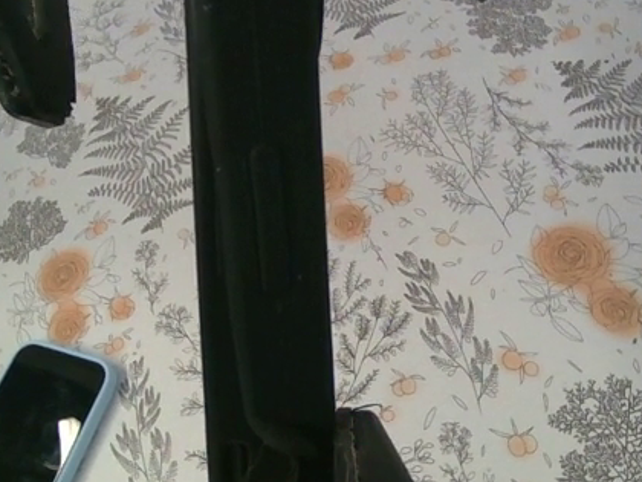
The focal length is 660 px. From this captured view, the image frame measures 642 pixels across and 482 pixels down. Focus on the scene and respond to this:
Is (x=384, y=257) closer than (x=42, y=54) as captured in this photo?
No

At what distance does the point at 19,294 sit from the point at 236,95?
447mm

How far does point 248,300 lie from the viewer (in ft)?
0.24

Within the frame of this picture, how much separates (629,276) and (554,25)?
0.714ft

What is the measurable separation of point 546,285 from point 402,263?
0.09 m

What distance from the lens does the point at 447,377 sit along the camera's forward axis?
1.237 ft

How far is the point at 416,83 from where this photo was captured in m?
0.49

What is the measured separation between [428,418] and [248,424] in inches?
11.97

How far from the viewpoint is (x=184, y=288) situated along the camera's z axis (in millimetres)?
439

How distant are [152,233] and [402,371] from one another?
204 mm

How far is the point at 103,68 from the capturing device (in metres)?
0.57

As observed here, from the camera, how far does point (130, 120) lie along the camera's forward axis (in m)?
0.53

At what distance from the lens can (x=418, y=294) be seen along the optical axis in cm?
40.6

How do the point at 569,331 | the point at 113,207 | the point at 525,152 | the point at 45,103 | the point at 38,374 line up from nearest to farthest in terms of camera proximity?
the point at 45,103
the point at 569,331
the point at 38,374
the point at 525,152
the point at 113,207

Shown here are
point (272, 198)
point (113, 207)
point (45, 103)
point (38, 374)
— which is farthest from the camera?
point (113, 207)

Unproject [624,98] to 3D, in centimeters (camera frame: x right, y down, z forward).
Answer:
(21.1, -9.9, 45.4)

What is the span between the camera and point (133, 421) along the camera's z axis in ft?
1.30

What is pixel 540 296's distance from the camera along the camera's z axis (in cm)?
39.1

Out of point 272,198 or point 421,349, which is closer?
point 272,198

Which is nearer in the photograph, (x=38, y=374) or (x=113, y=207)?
(x=38, y=374)

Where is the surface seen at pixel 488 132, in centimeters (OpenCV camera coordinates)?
(11.7, -7.6, 46.0)

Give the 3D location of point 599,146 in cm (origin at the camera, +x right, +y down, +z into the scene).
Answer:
(18.6, -6.3, 43.7)

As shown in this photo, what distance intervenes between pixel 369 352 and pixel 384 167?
13.6 cm
